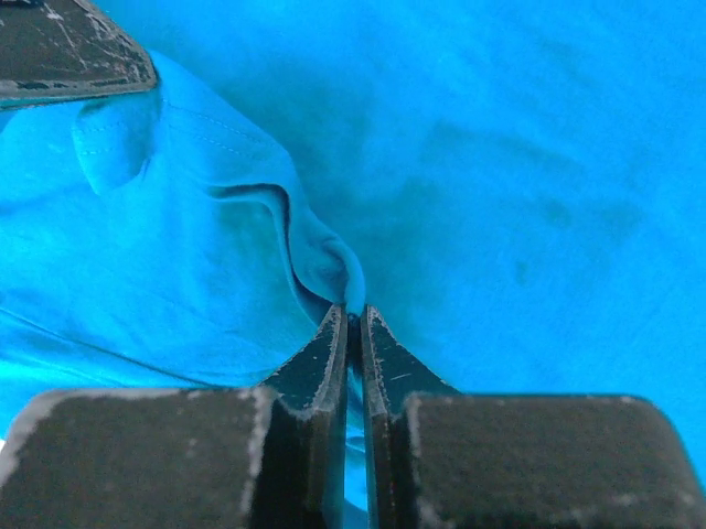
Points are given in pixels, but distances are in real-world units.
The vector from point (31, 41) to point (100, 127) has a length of 4 centimeters.
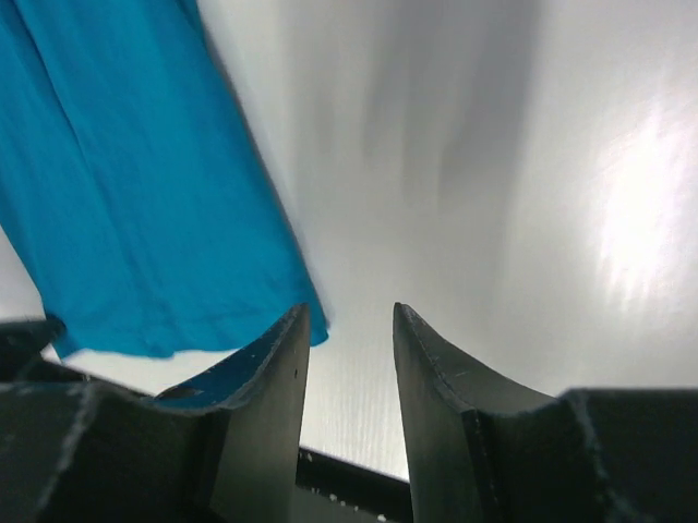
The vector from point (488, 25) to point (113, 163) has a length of 19 centimeters.
